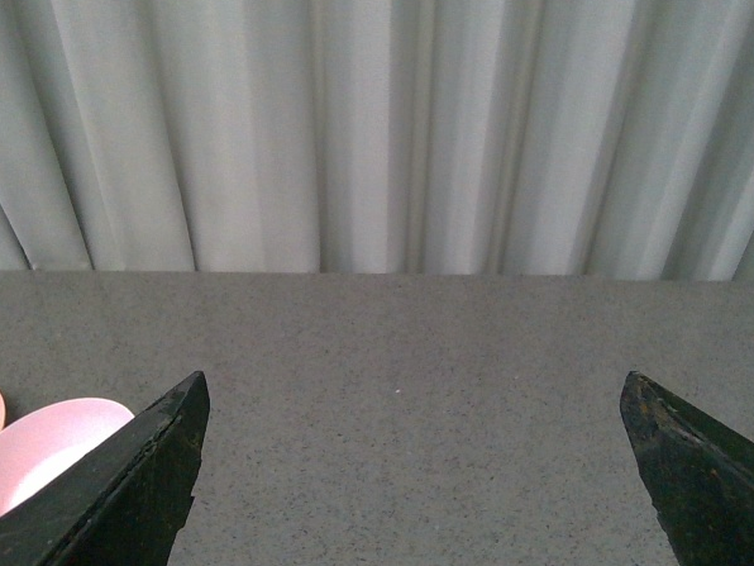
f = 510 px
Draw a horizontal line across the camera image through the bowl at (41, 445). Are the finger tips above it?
yes
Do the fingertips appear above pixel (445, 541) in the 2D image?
yes
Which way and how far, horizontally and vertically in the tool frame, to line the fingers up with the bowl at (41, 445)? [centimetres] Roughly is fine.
left 28; down 26
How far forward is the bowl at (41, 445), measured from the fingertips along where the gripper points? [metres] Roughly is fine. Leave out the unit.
0.21
